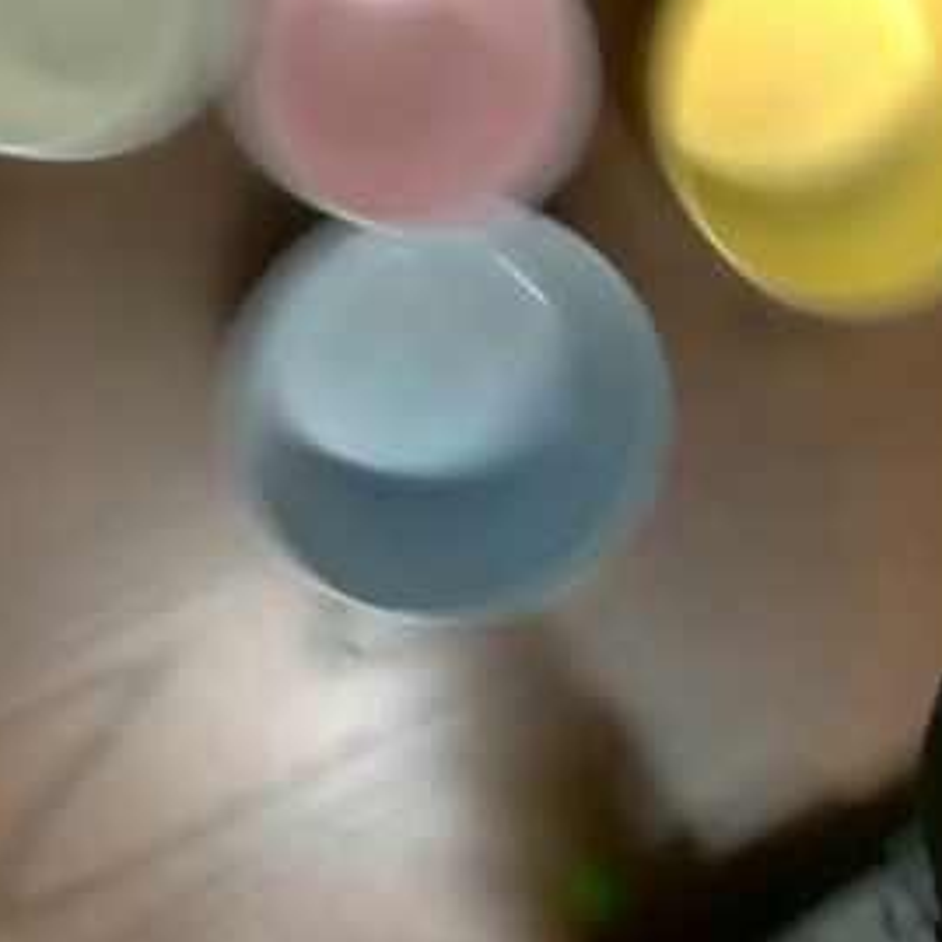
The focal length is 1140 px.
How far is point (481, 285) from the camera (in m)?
0.345
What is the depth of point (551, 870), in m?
0.400
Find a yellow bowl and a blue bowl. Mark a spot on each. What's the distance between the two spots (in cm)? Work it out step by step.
Yellow bowl: at (856, 43), depth: about 34.6 cm
Blue bowl: at (449, 383), depth: about 35.1 cm
Difference in the image plane: about 16.2 cm
Depth difference = 35.1 - 34.6 = 0.5 cm
Total distance = sqrt(difference in the image plane^2 + depth difference^2) = sqrt(16.2^2 + 0.5^2) = 16.2 cm
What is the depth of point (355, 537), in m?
0.344
